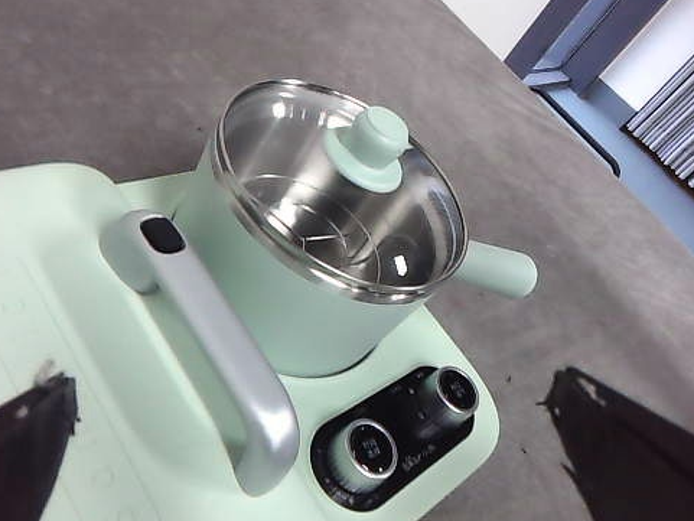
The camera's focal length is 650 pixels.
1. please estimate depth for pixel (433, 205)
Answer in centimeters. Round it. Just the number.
41
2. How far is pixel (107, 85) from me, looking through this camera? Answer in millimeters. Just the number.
531
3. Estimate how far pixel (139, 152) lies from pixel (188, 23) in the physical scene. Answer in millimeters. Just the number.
211
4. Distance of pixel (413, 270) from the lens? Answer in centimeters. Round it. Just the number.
38
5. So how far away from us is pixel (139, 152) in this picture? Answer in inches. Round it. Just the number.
20
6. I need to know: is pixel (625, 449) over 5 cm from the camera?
yes
